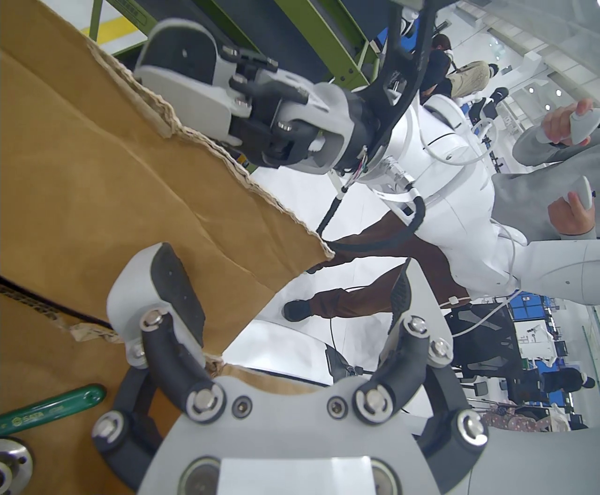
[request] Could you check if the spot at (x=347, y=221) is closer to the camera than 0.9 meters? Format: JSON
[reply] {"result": false}
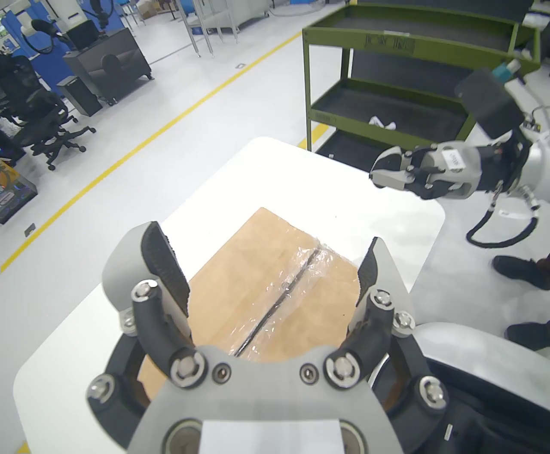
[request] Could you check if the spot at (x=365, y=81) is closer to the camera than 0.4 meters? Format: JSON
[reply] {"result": false}
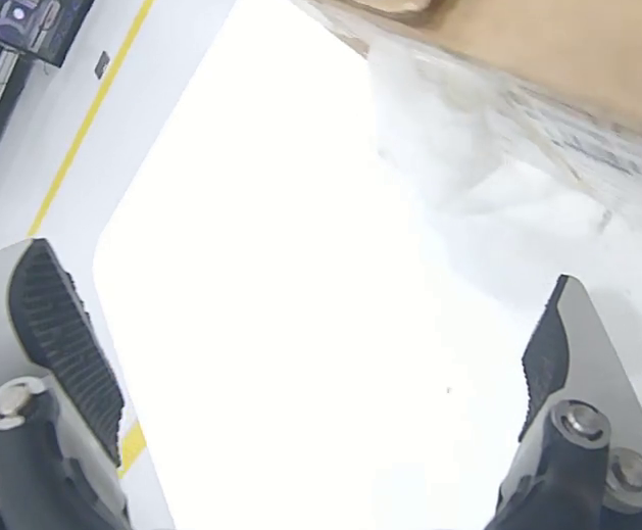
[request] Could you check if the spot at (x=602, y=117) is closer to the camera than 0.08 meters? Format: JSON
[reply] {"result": false}
